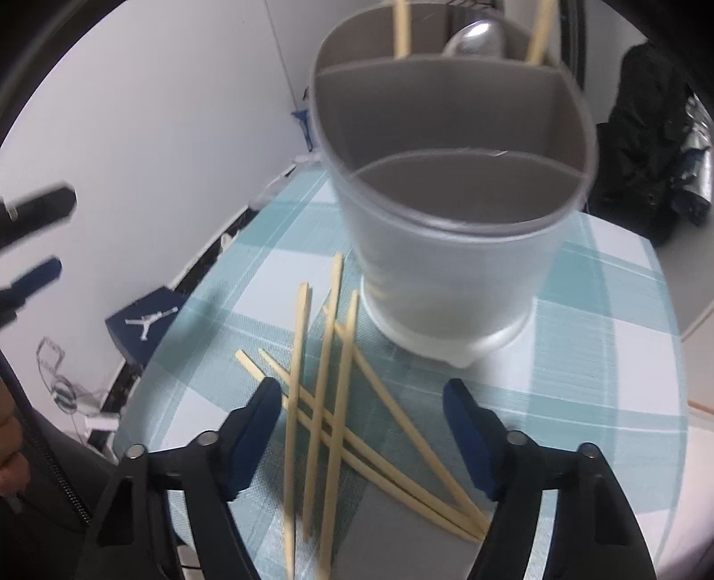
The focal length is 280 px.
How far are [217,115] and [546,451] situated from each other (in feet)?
3.537

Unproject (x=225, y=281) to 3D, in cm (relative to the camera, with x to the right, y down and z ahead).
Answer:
(-11.7, -2.3, 20.9)

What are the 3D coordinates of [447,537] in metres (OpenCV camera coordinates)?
(0.041, 0.112, 0.094)

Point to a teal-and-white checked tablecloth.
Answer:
(602, 357)

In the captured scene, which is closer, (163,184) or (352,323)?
(352,323)

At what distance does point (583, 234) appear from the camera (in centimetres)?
18.9

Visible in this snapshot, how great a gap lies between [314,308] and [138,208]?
2.569 ft

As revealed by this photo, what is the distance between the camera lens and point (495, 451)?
0.067 metres

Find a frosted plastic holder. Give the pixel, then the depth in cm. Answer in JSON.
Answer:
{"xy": [451, 249], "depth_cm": 7.8}

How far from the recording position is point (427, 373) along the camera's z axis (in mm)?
145

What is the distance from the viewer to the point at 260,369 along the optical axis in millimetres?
160

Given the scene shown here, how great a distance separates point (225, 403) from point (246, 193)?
38.74 inches

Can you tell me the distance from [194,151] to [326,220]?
79.0 cm

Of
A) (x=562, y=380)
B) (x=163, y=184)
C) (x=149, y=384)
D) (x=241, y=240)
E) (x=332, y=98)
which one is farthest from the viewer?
(x=163, y=184)

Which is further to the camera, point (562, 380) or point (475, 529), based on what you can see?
point (562, 380)

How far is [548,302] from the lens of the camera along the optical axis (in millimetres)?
159

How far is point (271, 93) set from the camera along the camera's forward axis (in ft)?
2.638

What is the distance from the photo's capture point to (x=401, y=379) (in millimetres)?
146

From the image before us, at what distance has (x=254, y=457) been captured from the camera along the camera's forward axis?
7.9cm
